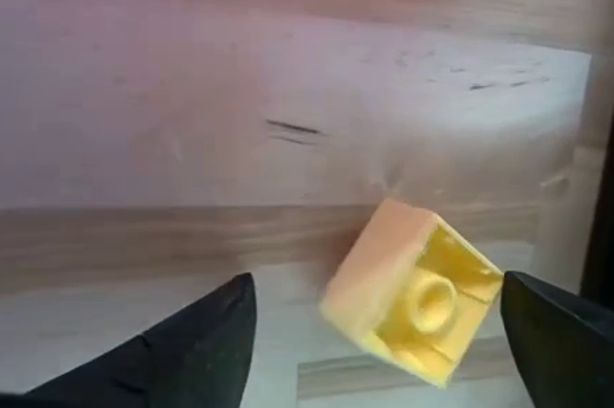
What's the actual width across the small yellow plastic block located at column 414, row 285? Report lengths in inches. 1.4
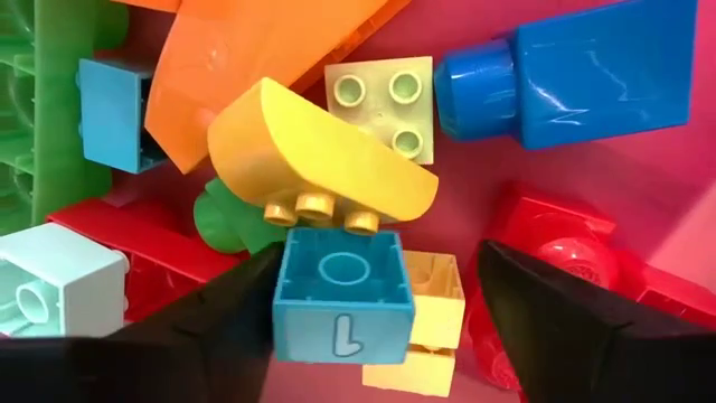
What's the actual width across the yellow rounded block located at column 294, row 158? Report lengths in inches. 1.3
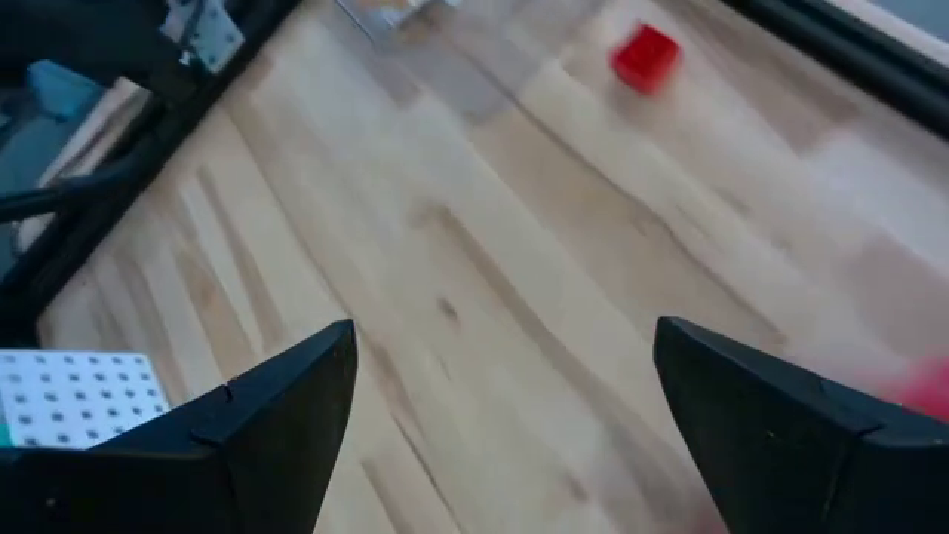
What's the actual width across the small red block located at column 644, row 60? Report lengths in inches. 1.4
